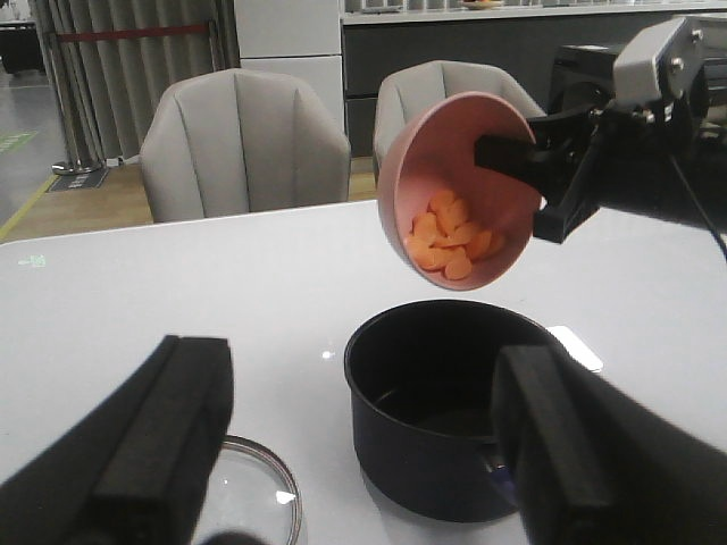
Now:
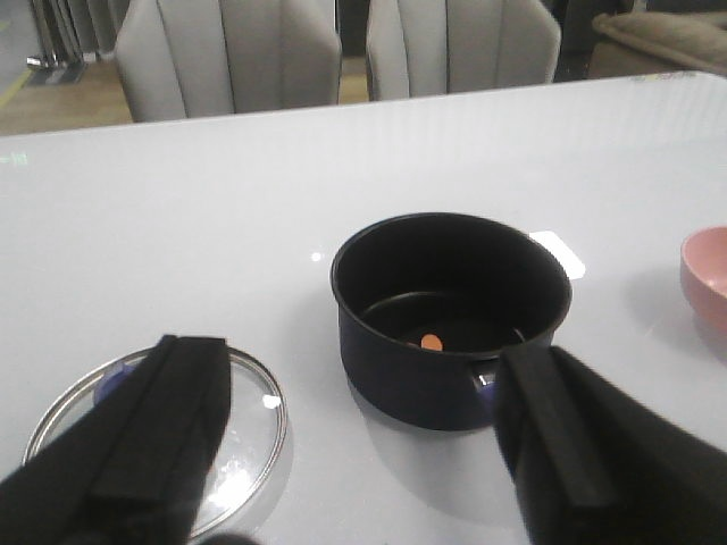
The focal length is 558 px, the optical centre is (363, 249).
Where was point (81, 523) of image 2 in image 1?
on the gripper
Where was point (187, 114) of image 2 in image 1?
[205, 213]
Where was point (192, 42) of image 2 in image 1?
[211, 148]
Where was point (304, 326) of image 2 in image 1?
[318, 416]
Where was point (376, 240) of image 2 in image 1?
[387, 327]
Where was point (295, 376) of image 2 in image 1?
[309, 467]
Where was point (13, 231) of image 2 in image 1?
[37, 326]
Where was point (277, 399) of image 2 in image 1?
[291, 494]
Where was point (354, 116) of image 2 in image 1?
[364, 211]
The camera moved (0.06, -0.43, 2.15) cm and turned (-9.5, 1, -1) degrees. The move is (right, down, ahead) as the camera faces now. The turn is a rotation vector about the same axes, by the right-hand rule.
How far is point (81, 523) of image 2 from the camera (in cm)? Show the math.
In image 1: it moves with the camera, so can't triangulate
Depth by eye ~ 6.9 cm
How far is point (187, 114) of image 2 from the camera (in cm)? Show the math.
In image 1: (205, 213)
Lens distortion: small
Without the rotation = (205, 213) rotated by (9.5, -1, 1) degrees = (192, 115)
Parallax in x = 192 - 187 = 5 px, too small to triangulate
Depth by eye ~ 120.5 cm
